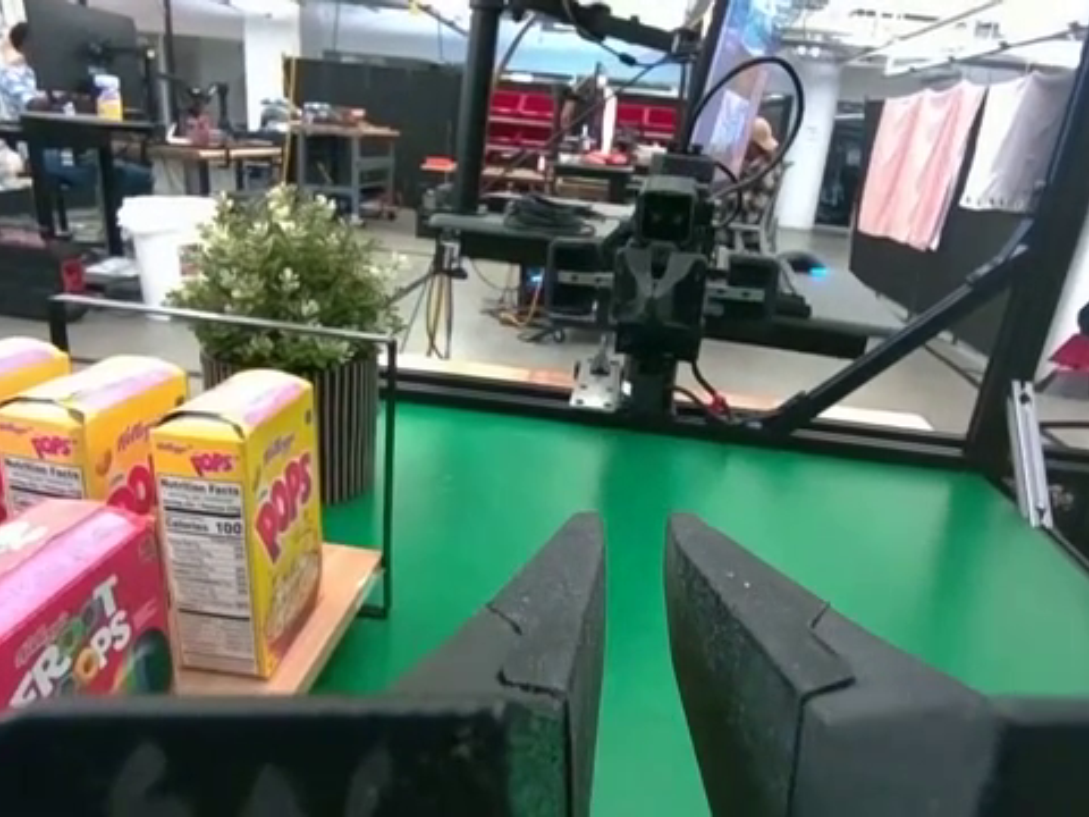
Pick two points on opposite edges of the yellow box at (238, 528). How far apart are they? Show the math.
Physical size ≈ 13.2 cm
Endpoints: (231, 380), (245, 673)
Size in pixels = √((245 − 231)² + (673 − 380)²) = 293 px
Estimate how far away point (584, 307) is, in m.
0.633
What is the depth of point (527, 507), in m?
0.608
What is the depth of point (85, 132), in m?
3.487
